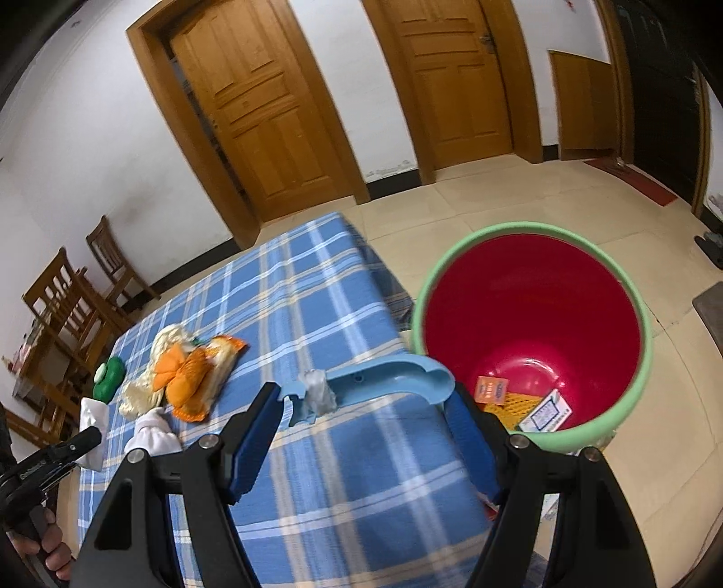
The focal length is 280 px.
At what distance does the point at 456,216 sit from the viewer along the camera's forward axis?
1304 millimetres

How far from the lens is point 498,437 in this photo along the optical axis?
0.073 metres

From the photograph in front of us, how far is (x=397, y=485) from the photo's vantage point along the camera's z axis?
14.0 cm

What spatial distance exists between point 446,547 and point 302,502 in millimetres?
94

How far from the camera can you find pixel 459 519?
11.4 cm

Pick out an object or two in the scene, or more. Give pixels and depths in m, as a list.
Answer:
- red bin [533, 335]: 0.380 m

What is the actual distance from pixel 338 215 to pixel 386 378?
0.349 m

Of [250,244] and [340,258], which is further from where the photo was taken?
[250,244]

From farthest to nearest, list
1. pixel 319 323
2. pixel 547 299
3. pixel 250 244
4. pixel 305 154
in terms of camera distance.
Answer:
1. pixel 250 244
2. pixel 305 154
3. pixel 547 299
4. pixel 319 323

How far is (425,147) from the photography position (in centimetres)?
147.4

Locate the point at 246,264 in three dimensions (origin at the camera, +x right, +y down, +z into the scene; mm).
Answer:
(-180, -78, 402)

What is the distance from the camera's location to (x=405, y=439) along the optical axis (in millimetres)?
159

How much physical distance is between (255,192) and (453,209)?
1457 millimetres

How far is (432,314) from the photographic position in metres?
0.287

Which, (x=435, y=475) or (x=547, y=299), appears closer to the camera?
(x=435, y=475)

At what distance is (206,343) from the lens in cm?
29.5

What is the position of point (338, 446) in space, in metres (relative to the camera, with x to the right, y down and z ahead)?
(-0.016, 0.087, 0.169)

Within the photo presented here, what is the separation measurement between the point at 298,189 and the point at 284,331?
1886 mm
